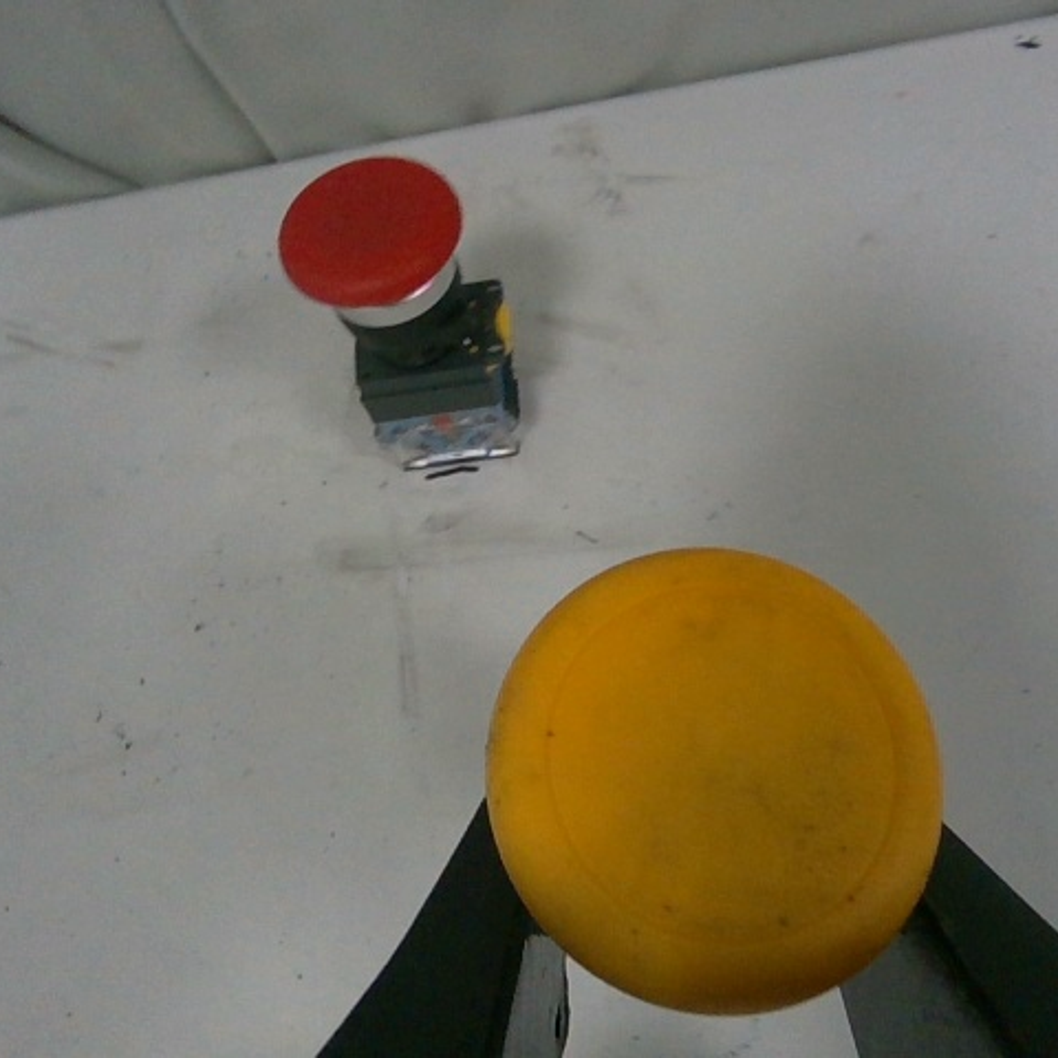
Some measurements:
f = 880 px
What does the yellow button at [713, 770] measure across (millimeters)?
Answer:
36 mm.
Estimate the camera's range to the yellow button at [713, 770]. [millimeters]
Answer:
68 mm.
